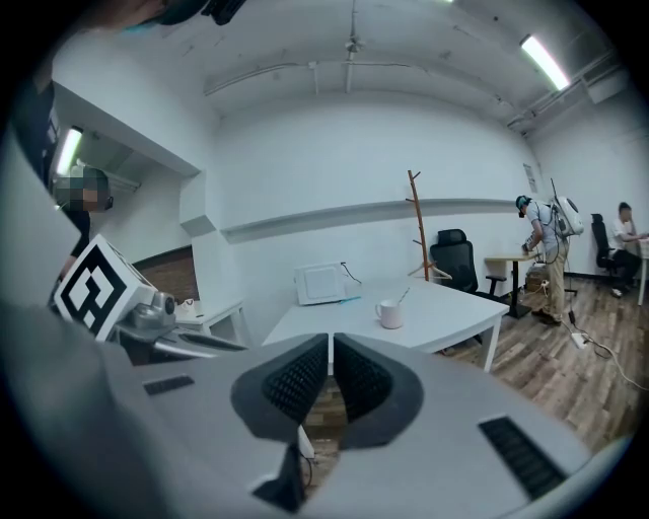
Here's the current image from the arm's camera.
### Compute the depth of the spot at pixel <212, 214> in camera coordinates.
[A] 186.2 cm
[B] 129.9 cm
[B] 129.9 cm

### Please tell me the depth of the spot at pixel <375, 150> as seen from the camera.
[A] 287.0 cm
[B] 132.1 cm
[B] 132.1 cm

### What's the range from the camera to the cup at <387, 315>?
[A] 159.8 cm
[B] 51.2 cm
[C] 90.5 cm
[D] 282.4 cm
[B] 51.2 cm

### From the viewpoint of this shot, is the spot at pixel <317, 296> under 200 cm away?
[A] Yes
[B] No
[A] Yes

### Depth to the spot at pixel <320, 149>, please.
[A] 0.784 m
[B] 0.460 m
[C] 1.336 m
[C] 1.336 m

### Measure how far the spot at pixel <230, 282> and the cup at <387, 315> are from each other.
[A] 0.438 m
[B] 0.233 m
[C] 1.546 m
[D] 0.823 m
[C] 1.546 m

